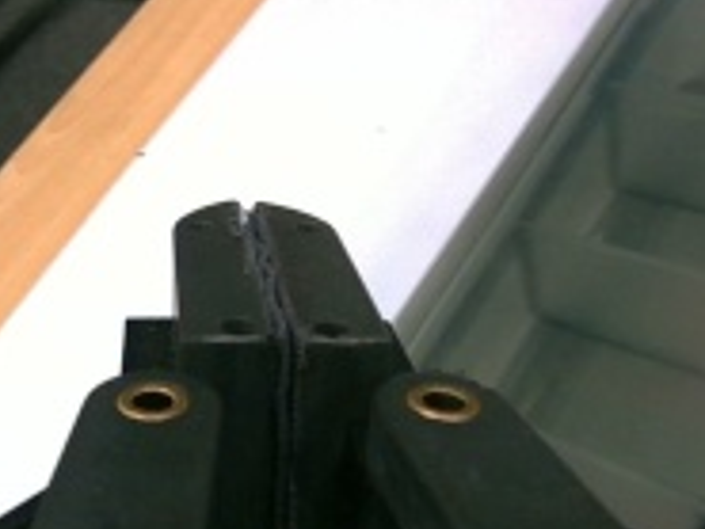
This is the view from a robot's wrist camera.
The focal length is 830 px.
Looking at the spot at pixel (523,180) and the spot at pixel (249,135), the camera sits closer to the spot at pixel (523,180).
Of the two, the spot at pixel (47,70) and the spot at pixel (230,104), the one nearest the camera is the spot at pixel (230,104).
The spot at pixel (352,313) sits 9.3 centimetres from the camera.
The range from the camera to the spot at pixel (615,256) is 20.3 centimetres.
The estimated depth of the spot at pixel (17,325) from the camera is 30.1 centimetres.
